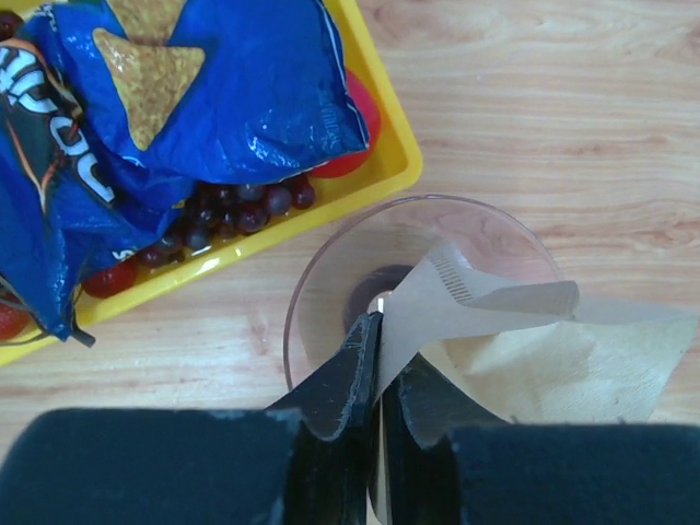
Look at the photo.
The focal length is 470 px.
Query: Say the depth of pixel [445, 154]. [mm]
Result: 399 mm.
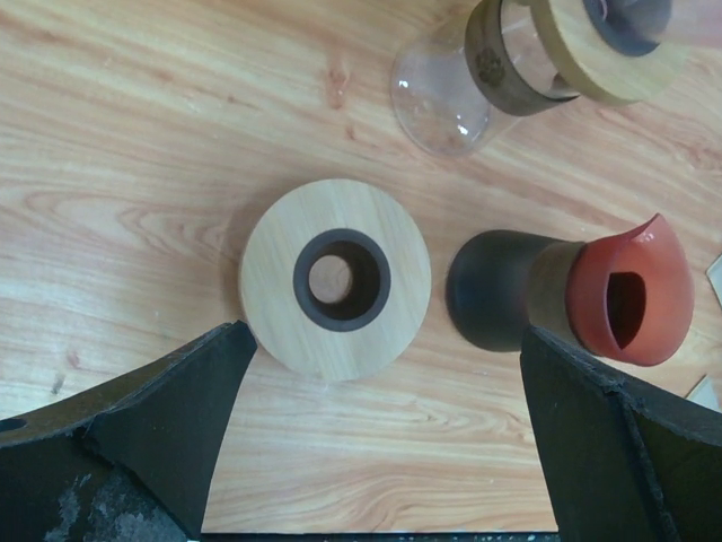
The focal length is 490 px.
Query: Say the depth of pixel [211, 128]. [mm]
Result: 287 mm.
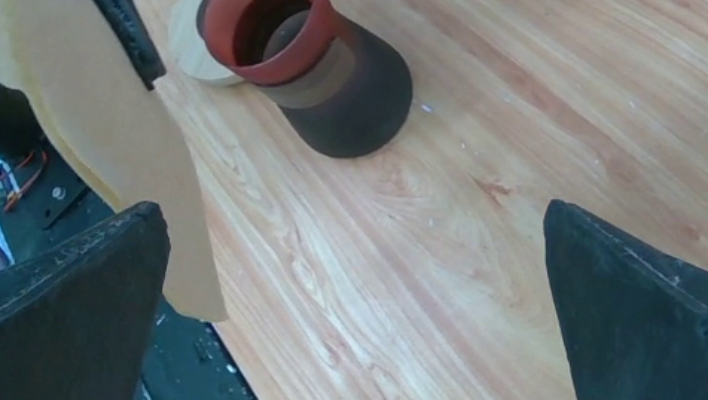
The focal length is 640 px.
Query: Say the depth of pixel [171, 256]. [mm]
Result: 180 mm.
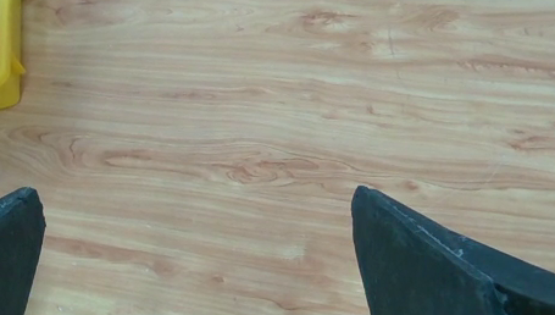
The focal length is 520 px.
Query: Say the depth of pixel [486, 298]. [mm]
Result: 86 mm.
